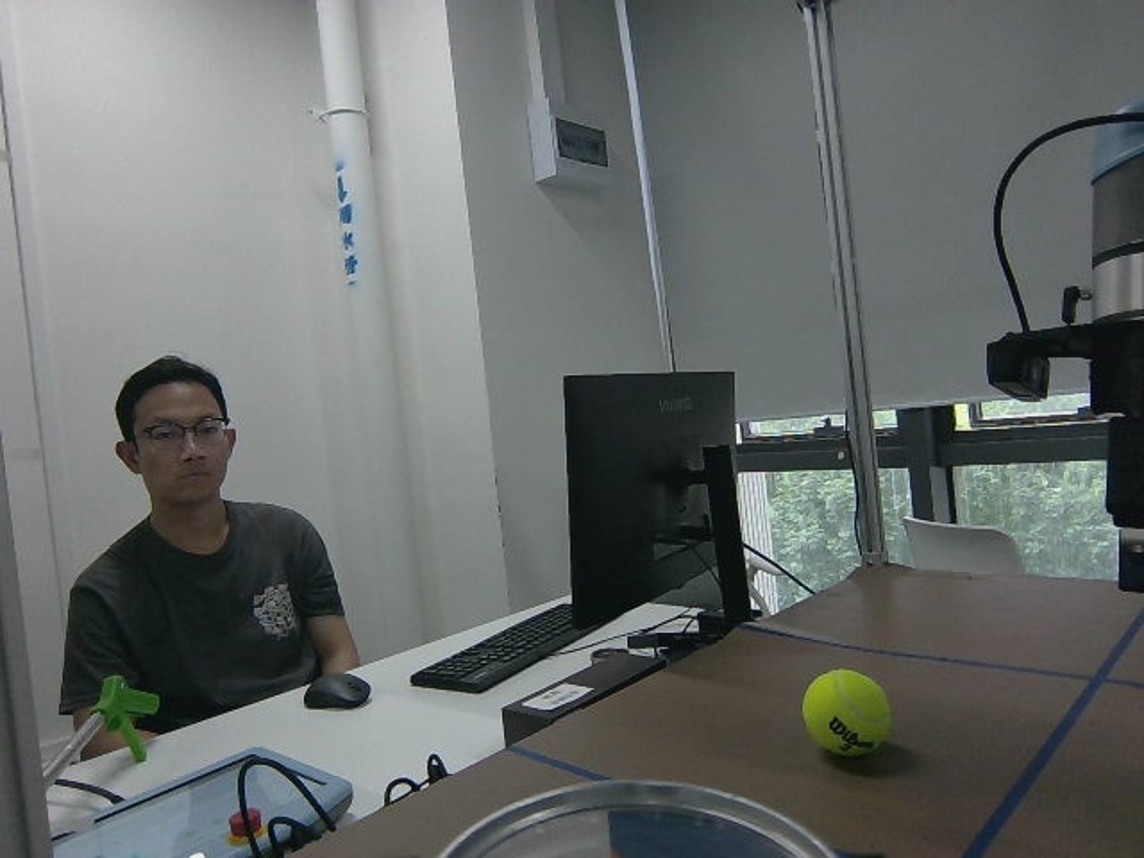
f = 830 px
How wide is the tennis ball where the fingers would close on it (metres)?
Approximately 0.067 m

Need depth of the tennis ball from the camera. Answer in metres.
Approximately 0.660 m

